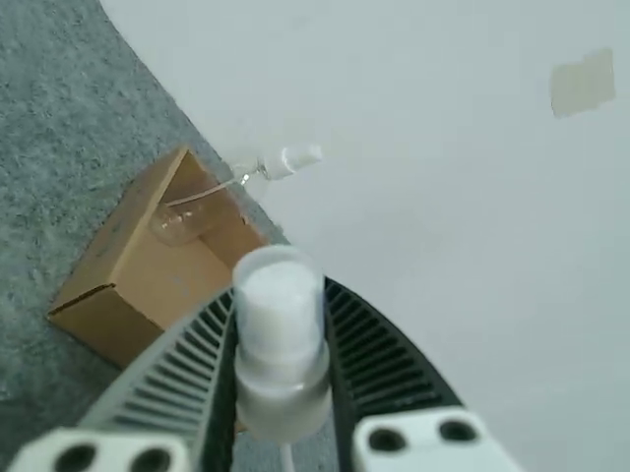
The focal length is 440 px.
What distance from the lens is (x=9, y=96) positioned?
0.940ft

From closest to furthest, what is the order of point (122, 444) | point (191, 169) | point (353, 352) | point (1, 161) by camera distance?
point (122, 444), point (353, 352), point (1, 161), point (191, 169)

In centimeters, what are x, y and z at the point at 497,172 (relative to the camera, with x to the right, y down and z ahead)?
(21.5, -7.7, 52.5)

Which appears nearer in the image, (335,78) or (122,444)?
(122,444)

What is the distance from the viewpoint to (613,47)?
44.3 cm

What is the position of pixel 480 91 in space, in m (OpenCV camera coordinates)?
(0.174, -0.154, 0.469)

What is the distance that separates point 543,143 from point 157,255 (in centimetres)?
43.0

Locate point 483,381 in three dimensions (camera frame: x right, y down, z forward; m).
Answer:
(0.290, 0.246, 0.767)

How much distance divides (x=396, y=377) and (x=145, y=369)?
0.05 m

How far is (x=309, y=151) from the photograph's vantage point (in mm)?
313

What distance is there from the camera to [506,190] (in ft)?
1.77

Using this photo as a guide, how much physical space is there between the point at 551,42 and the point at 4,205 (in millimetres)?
484

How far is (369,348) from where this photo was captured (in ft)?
0.33

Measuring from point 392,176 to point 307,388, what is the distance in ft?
1.45

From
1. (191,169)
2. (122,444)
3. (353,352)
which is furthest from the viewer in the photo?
(191,169)

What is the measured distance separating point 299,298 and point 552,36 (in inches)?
18.11

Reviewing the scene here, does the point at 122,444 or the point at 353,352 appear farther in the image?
the point at 353,352

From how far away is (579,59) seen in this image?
0.45 metres

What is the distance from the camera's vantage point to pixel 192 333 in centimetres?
10.5

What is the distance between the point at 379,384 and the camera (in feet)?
0.29

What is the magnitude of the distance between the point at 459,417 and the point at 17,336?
0.767ft

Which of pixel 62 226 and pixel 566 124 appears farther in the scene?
pixel 566 124

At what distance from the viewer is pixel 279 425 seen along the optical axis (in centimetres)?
11.9
